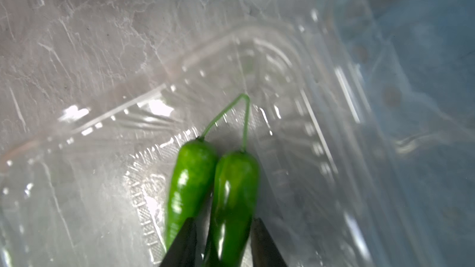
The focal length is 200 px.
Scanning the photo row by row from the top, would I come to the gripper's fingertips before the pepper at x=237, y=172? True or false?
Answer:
false
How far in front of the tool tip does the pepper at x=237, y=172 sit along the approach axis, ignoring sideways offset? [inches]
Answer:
0.6
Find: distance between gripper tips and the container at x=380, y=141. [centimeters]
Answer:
8.9
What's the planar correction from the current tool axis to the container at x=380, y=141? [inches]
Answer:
right by 3.1, then up by 1.2
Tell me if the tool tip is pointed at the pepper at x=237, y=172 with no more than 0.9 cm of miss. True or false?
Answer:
false
